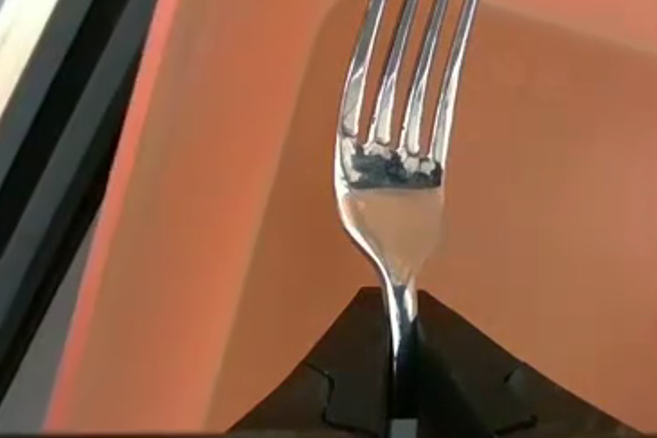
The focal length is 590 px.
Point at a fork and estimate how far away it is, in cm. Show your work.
Pixel: (386, 175)
Endpoints: (336, 153), (442, 171)
Apparent size = √((442 - 336)² + (171 - 153)²) = 108 px
Physical size ≈ 1.8 cm
Distance from the camera = focal length · physical size / apparent size = 590 · 1.8 / 108 = 9.8 cm
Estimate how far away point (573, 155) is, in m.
0.13
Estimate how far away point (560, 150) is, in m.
0.13
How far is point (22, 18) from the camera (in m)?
0.13
